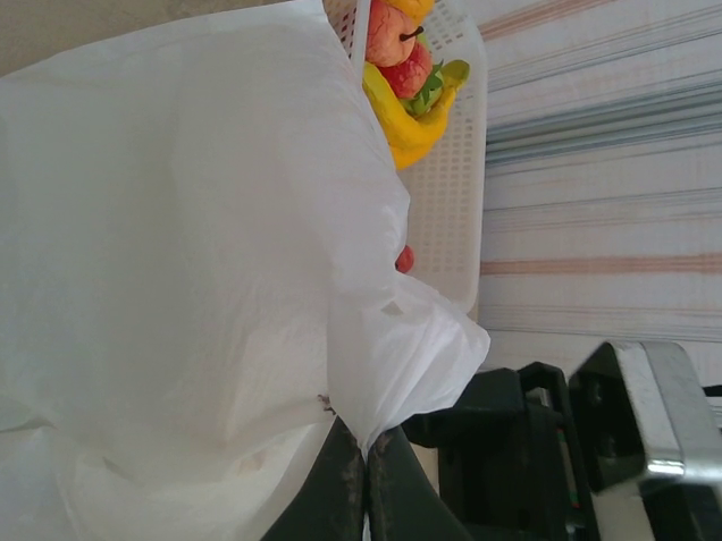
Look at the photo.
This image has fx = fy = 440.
Need depth of the surface at (129, 349) from the camera. (in centimetres) Answer in JSON. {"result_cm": 23.5}
What is the depth value of the surface at (94, 398), in centimetres? Answer in JSON. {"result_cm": 22.3}
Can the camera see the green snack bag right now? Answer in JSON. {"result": false}
At which pixel can you see the bag, and how far away, in centimetres? Answer in JSON. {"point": [169, 225], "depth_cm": 25.1}
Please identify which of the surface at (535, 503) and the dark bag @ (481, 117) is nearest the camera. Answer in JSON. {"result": null}
